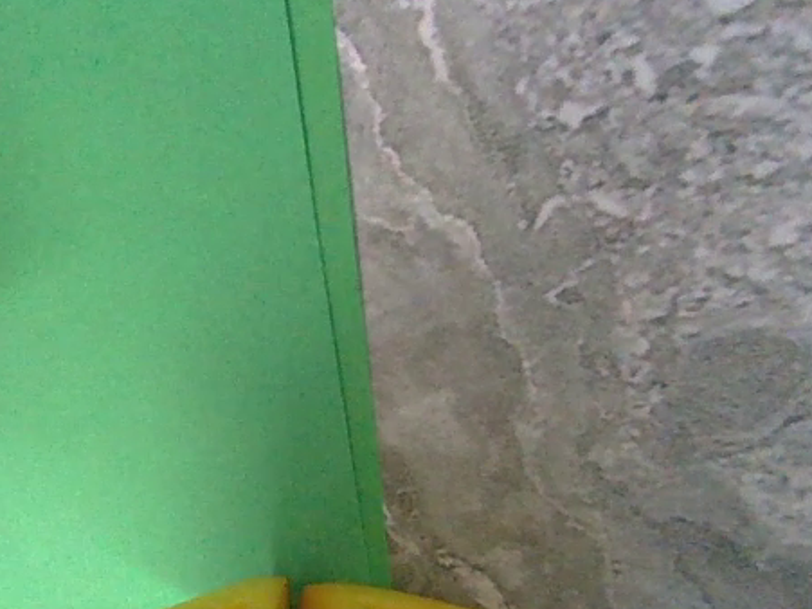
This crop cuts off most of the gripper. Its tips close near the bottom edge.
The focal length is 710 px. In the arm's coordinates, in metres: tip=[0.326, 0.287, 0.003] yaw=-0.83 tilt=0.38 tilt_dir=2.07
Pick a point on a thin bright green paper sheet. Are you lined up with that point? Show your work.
Thin bright green paper sheet: pixel (85, 98)
Spot straight below the gripper: (321, 604)
Gap right in the image: about -0.024 m
Gap up in the image: about 0.064 m
Image right, in the arm's axes = (cos(yaw), sin(yaw)) = (cos(-0.83), sin(-0.83)) = (0.675, -0.738)
Image up, in the arm's axes = (-sin(yaw), cos(yaw)) = (0.738, 0.675)
Move = gap right * image right + gap up * image up = -0.024 * (0.675, -0.738) + 0.064 * (0.738, 0.675) = (0.031, 0.061) m
Target = tip + move = (0.326, 0.287) + (0.031, 0.061) = (0.357, 0.348) m
Length of the move = sqrt(0.031^2 + 0.061^2) = 0.068 m
Lined up (within 0.02 m)? 0.068 >= 0.02, so no
